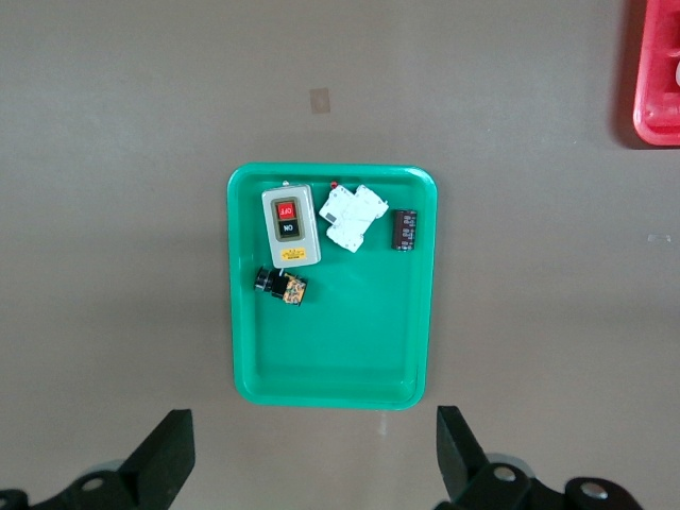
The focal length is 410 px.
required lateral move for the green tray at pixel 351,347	Right.
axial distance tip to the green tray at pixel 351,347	16 in.
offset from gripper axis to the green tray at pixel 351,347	Right 1 in, down 4 in.
